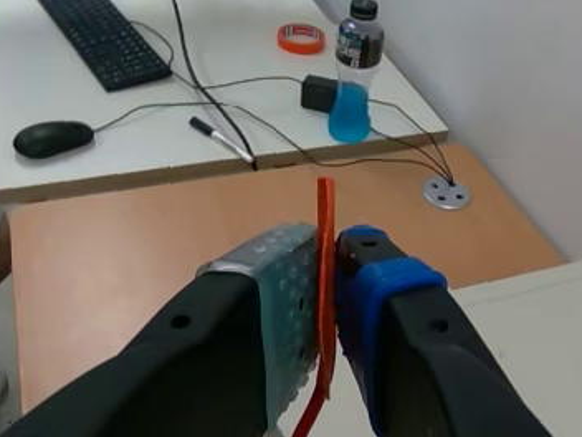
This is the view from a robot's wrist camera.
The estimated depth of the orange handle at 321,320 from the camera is 12.5 cm.
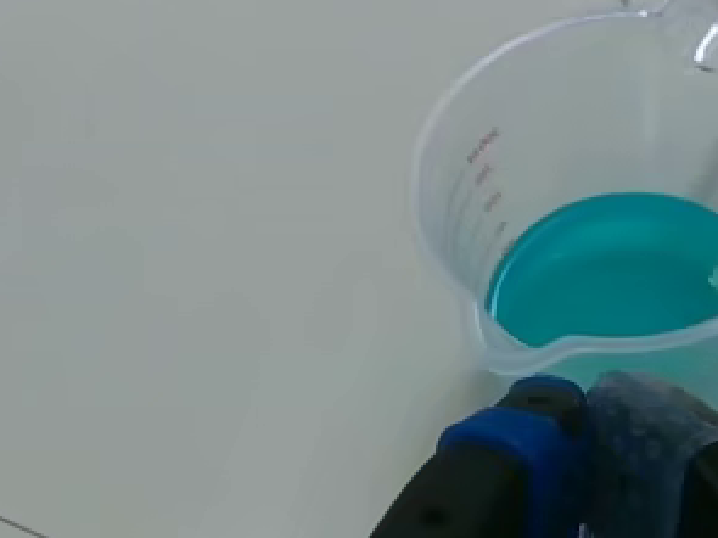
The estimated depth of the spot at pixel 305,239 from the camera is 31.5 cm.
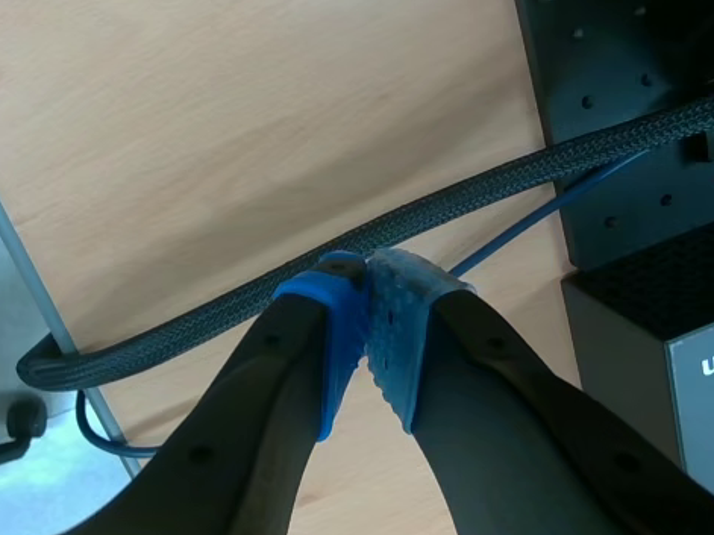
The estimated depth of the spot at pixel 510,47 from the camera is 26.7 cm.
